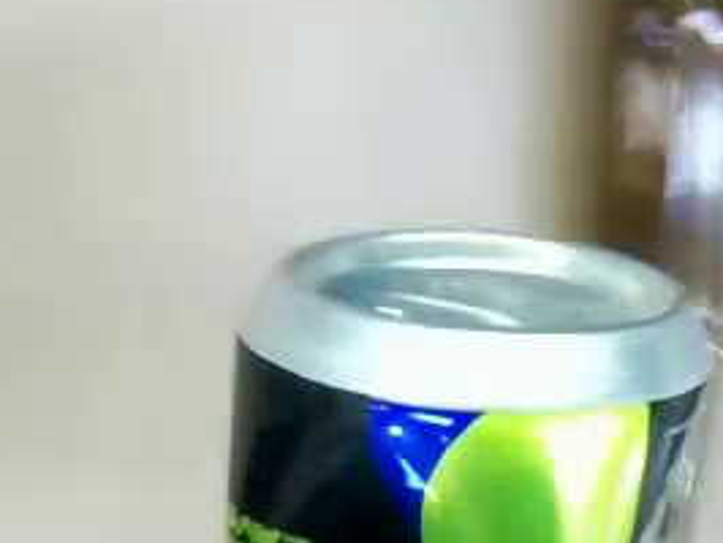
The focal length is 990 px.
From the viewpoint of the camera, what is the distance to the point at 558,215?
32.7 cm

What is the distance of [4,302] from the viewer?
27.1 centimetres

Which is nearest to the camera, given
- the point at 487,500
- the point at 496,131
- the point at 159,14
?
the point at 487,500

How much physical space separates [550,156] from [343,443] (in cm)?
23.8

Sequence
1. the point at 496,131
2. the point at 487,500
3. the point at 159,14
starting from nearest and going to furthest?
1. the point at 487,500
2. the point at 159,14
3. the point at 496,131

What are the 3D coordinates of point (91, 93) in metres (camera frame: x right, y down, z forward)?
(-0.075, -0.051, 0.266)

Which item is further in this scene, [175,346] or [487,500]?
[175,346]

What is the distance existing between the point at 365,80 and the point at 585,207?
0.091 m

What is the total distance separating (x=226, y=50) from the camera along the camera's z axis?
0.276 m

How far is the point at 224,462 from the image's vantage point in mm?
307

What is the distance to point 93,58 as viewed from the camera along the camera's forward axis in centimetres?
26.4

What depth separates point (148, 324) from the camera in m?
0.288

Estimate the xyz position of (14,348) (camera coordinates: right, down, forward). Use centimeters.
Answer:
(-10.1, 2.1, 27.5)

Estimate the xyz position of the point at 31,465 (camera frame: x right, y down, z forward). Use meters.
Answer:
(-0.101, 0.057, 0.285)

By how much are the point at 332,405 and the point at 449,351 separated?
1.3 cm

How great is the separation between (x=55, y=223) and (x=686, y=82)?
0.216 metres

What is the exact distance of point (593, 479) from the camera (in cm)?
9.5

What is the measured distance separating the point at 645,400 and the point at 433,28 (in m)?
0.216

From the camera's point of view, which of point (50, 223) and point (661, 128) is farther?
point (661, 128)

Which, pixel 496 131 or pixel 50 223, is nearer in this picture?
pixel 50 223

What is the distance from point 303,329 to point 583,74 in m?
0.241

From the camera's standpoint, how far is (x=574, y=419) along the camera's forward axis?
95mm

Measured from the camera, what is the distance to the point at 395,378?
0.096m
